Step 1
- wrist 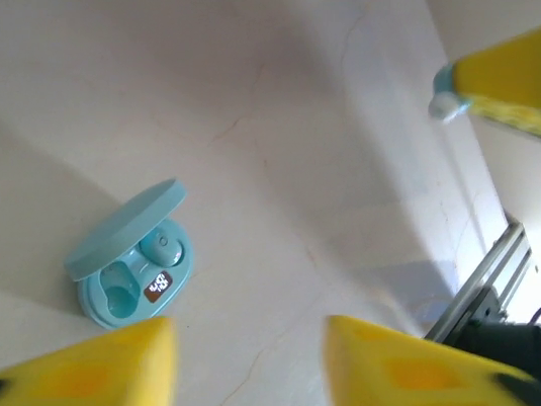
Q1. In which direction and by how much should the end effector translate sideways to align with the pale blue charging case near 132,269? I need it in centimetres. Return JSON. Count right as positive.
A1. {"right_cm": -5.2}

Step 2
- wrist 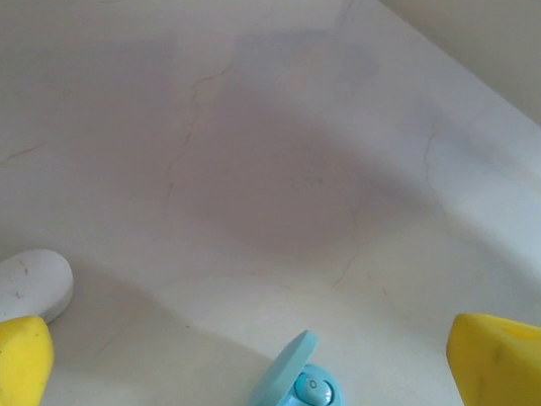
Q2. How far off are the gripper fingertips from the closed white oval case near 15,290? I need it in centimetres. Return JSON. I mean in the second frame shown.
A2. {"answer_cm": 17.3}

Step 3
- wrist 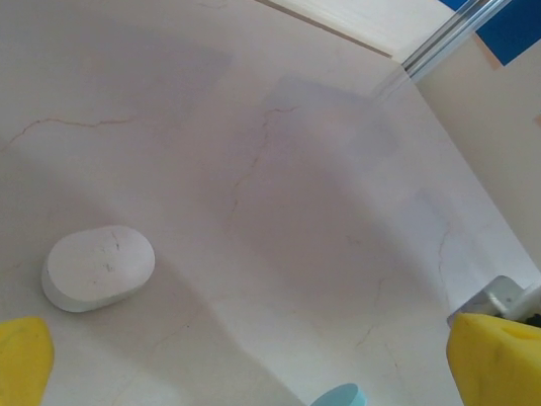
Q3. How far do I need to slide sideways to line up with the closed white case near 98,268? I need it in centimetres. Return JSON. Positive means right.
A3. {"right_cm": -7.7}

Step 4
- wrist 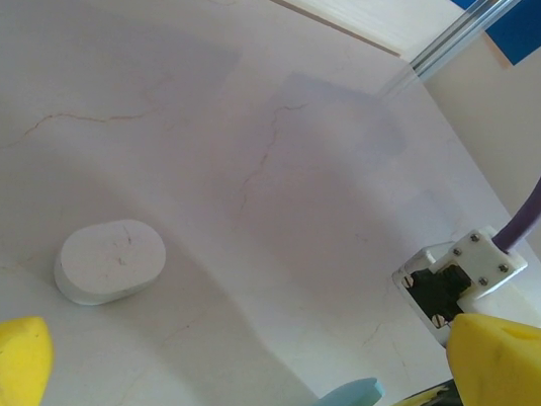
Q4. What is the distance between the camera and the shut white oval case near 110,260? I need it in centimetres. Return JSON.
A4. {"answer_cm": 21.0}

